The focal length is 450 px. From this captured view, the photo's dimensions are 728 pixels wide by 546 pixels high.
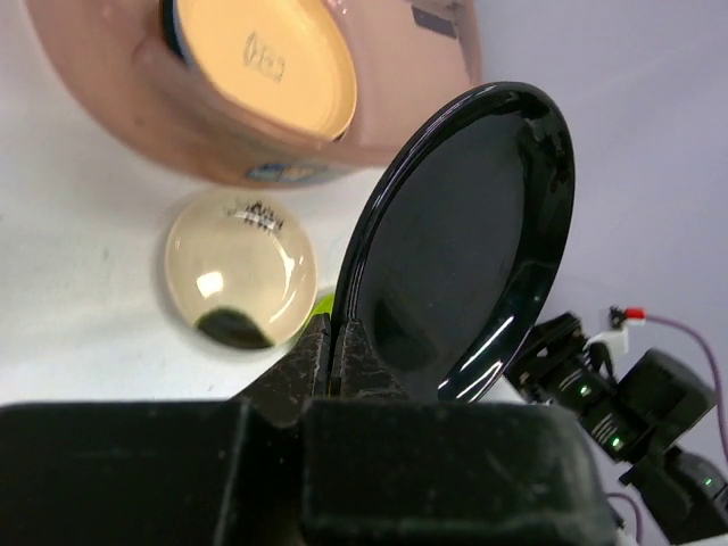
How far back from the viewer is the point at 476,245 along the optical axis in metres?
0.210

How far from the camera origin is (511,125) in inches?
7.36

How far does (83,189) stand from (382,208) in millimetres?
308

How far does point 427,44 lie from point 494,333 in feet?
1.994

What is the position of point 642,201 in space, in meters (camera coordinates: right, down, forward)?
(0.420, -0.110, 0.647)

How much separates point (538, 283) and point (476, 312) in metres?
0.041

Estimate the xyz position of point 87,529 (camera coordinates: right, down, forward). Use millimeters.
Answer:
(-18, 17, 29)

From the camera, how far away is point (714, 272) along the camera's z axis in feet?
1.974

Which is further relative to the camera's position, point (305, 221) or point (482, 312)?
point (305, 221)

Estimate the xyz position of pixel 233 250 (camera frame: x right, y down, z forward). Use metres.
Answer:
(-0.114, -0.025, 0.417)

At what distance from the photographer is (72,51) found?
358 millimetres

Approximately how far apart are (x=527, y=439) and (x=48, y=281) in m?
0.373

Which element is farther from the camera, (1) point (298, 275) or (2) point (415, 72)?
(2) point (415, 72)

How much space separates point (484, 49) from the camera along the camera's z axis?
30.59 inches

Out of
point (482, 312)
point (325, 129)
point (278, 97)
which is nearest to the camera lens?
point (482, 312)

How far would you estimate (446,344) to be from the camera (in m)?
0.224

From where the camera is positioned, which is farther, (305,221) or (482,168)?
(305,221)

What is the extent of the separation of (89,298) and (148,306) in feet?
0.142

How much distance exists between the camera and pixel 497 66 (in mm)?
765

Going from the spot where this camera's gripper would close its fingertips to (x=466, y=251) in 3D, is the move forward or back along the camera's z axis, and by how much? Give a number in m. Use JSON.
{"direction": "forward", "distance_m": 0.058}

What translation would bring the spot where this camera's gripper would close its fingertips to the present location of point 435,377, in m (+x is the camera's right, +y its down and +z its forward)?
(0.045, 0.034, 0.076)

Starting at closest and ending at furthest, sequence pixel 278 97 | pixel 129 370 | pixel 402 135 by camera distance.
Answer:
pixel 129 370
pixel 278 97
pixel 402 135

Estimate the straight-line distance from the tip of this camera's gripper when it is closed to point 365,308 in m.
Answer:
0.022

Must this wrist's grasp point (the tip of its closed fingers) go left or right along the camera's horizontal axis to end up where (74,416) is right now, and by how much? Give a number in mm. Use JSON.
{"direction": "left", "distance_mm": 16}

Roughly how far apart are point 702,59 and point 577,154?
0.183 m

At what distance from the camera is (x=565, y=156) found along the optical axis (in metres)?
0.208

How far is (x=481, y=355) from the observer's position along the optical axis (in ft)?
0.790
